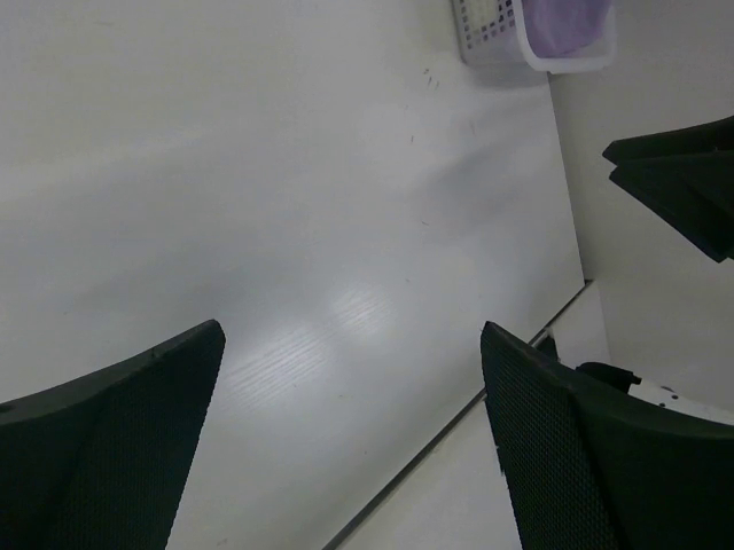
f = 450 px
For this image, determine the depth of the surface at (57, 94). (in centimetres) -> Roughly 29.0 cm from the viewpoint.
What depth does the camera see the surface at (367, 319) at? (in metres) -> 0.470 m from the camera.
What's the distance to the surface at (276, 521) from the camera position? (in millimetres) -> The depth is 403 mm.
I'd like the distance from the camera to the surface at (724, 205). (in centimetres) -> It's about 25.6 cm away.
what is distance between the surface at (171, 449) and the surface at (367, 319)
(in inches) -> Roughly 14.1 in in a straight line.
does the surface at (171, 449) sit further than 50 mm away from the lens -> Yes.
